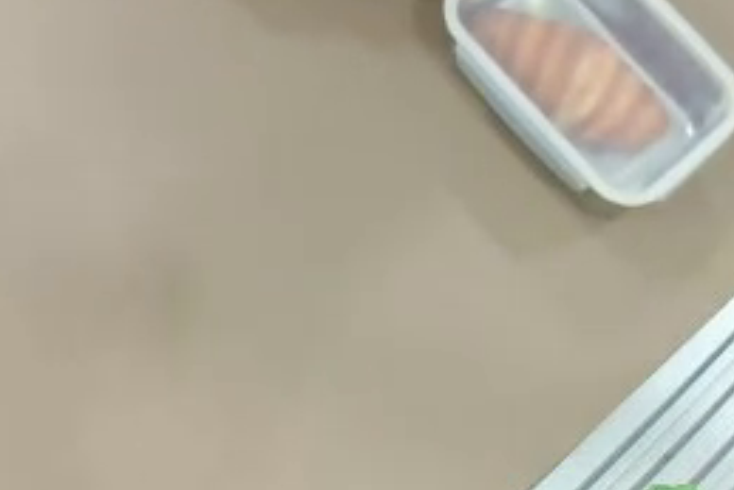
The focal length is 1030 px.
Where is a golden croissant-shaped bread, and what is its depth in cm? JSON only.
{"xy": [579, 80], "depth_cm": 69.0}
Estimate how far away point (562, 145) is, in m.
0.629
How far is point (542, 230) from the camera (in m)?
0.666
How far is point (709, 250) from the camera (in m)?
0.671
